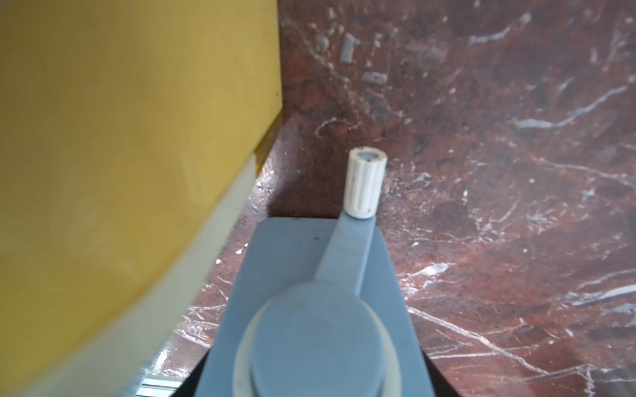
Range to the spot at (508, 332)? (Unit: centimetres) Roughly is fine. 14 cm
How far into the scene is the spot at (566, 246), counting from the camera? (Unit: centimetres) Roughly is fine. 10 cm
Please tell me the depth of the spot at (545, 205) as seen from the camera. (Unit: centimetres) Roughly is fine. 9 cm
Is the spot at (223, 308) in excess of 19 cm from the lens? No
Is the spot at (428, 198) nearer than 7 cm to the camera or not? No
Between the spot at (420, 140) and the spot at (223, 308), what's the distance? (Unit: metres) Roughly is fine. 0.15 m
